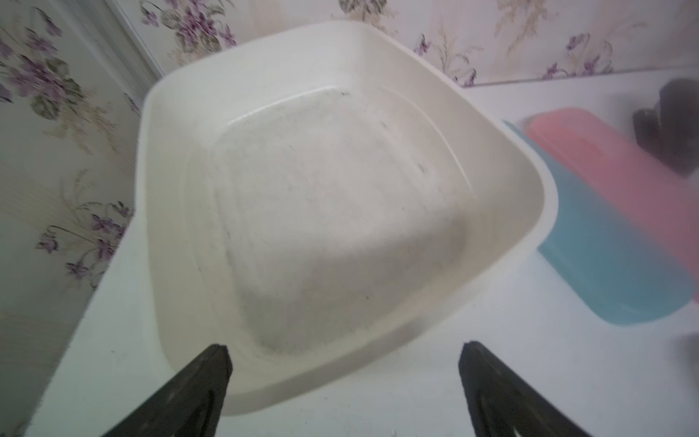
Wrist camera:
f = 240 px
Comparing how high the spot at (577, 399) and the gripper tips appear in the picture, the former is lower.
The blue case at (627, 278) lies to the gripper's right.
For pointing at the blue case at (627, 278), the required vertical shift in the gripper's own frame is down.
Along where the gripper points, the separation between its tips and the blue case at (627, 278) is 8.7 centimetres.
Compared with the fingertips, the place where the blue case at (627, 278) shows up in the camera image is higher.
